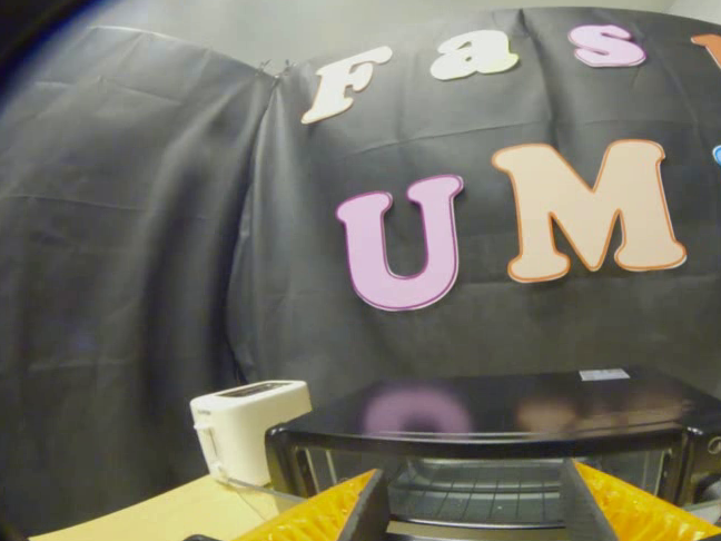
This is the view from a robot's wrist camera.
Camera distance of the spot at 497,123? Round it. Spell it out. Twenty-eight inches
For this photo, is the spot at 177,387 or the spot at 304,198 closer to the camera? The spot at 177,387
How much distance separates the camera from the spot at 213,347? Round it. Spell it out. Thirty-four inches
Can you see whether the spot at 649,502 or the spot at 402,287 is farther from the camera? The spot at 402,287
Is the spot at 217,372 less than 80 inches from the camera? Yes
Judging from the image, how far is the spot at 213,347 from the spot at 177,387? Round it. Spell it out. Six inches
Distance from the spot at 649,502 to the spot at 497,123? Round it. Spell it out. Thirty-two inches
